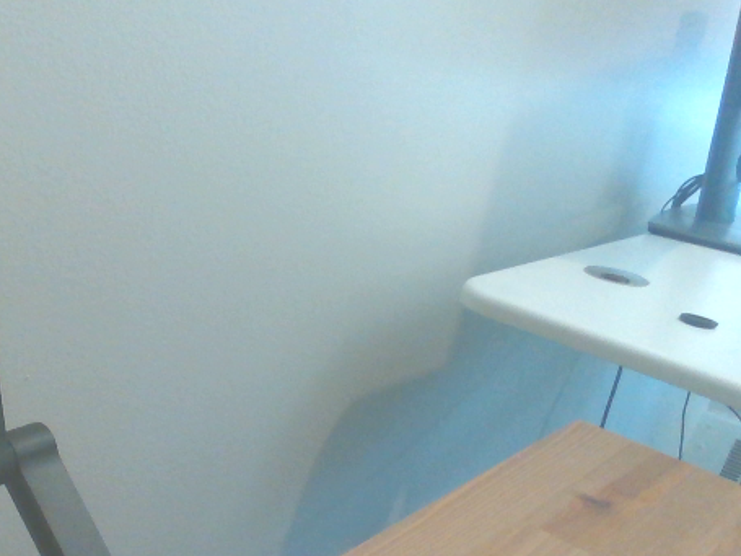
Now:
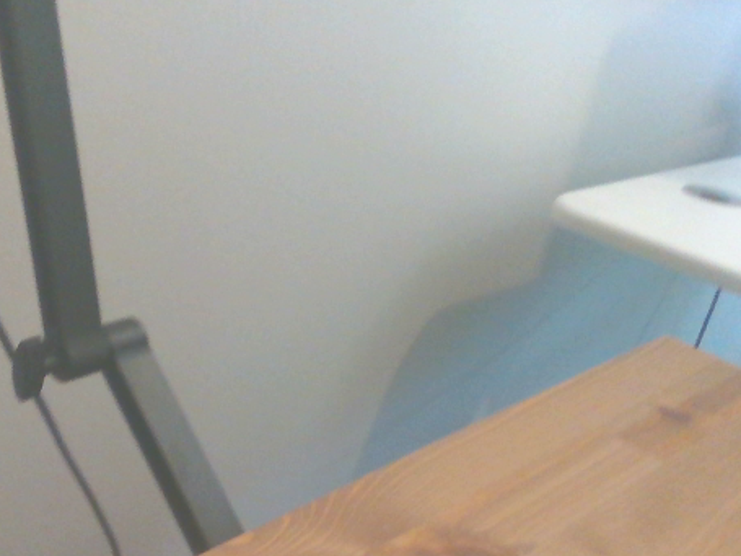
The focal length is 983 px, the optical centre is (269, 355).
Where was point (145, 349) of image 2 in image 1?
[53, 457]
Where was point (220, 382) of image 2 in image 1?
[134, 482]
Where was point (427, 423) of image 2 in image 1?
[348, 511]
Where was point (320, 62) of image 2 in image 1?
[226, 156]
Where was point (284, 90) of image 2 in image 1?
[191, 184]
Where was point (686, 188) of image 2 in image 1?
[587, 269]
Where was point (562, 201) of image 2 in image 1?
[471, 285]
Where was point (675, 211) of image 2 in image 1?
[578, 292]
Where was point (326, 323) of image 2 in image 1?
[242, 415]
